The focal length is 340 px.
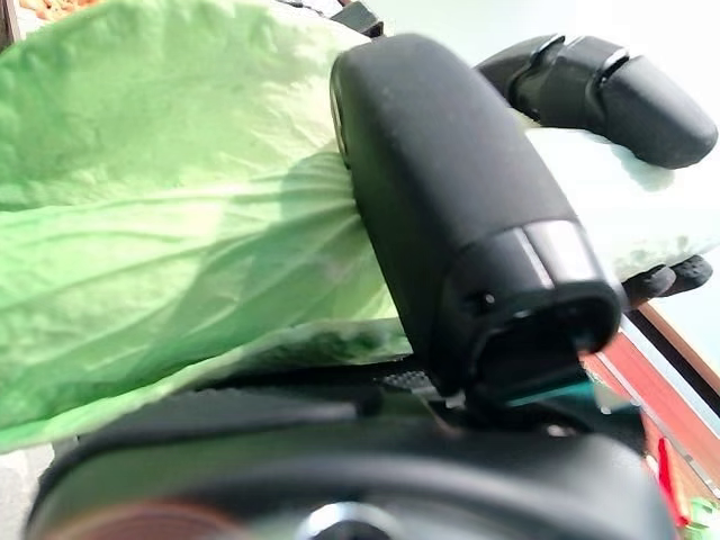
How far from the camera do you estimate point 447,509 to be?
0.135 ft

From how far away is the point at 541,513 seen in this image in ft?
0.134

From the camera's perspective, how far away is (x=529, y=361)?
5.5cm

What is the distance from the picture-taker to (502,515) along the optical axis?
0.134 ft

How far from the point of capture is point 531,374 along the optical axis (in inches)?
2.13

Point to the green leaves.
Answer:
(170,235)
